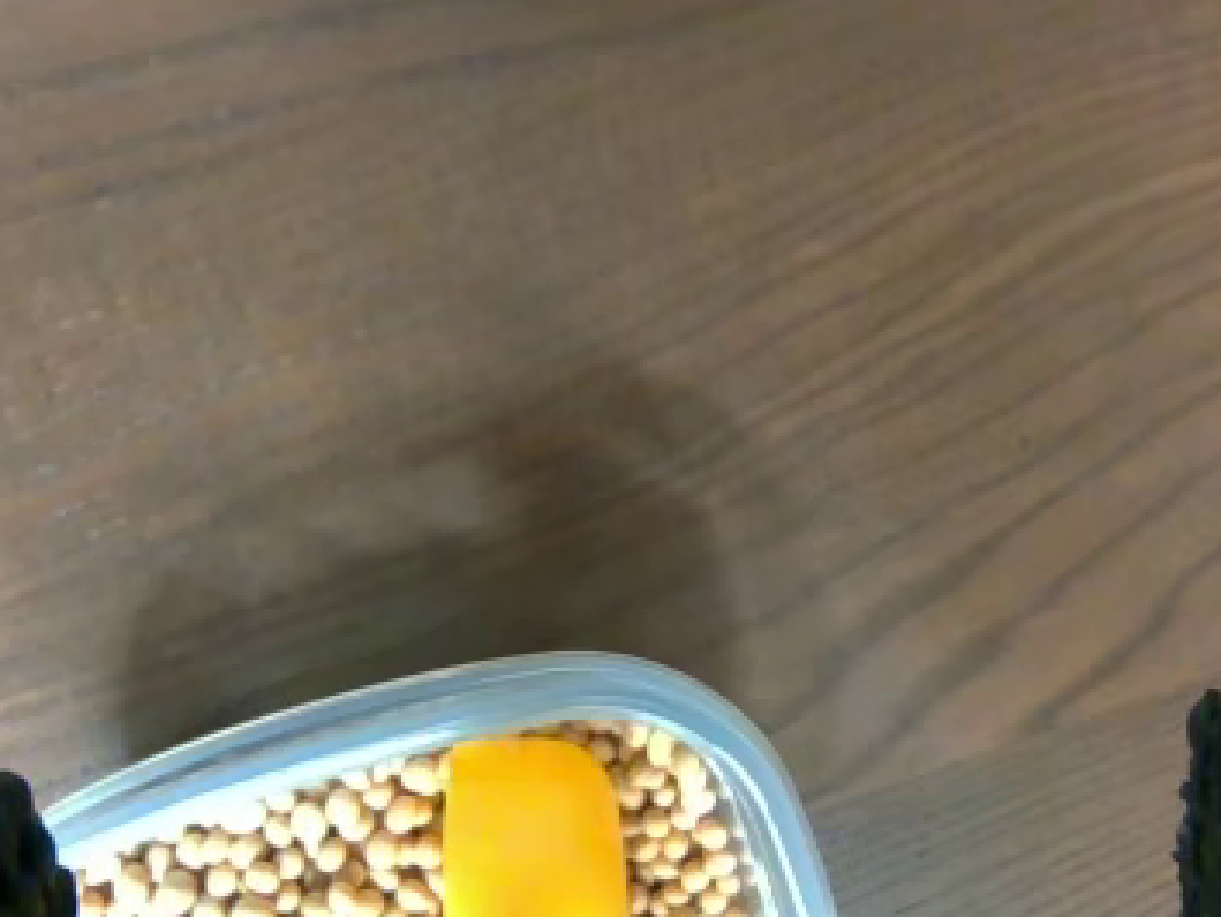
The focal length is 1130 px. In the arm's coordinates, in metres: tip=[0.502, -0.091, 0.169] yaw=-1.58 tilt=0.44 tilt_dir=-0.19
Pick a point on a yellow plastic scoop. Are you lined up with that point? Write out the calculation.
Yellow plastic scoop: pixel (534, 818)
Spot straight below the gripper: (520, 598)
Offset right in the picture ≈ 0.000 m
Offset up in the picture ≈ -0.029 m
Picture right, in the arm's axes = (cos(yaw), sin(yaw)) = (cos(-1.58), sin(-1.58)) = (-0.009, -1.000)
Picture up, in the arm's axes = (-sin(yaw), cos(yaw)) = (1.000, -0.009)
Move = offset right * picture right + offset up * picture up = 0.000 * (-0.009, -1.000) + (-0.029) * (1.000, -0.009) = (-0.029, 0.000) m
Target = tip + move = (0.502, -0.091) + (-0.029, 0.000) = (0.473, -0.091) m
Distance to move = sqrt((-0.029)^2 + 0.000^2) = 0.029 m
Lined up (within 0.02 m)? 0.029 >= 0.02, so no
